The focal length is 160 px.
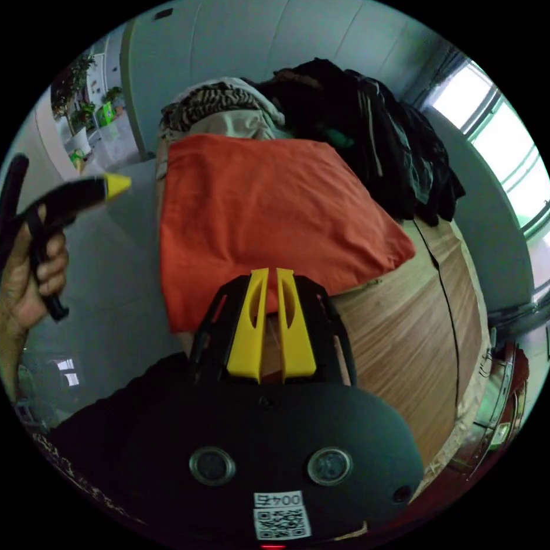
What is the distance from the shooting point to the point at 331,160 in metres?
0.291

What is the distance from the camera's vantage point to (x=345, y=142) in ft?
1.346

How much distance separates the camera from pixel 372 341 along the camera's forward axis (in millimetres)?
243

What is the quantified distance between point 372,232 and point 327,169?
152 millimetres

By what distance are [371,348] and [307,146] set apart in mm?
403

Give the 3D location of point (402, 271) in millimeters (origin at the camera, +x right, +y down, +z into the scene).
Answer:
(306, -10, 326)

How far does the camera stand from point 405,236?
29.5 centimetres

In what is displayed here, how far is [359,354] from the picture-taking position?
0.230 m

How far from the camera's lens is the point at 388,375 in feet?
0.742

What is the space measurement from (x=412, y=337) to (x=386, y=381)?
11.9 centimetres

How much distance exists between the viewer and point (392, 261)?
0.271 meters

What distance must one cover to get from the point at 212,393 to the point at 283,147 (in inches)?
13.59

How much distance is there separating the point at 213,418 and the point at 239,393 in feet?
0.041

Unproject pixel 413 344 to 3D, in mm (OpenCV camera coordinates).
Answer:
(306, 151, 263)

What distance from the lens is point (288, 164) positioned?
24.8cm

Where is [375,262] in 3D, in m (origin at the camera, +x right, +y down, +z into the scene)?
(0.171, -0.021, 0.248)

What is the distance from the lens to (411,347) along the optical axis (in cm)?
25.9
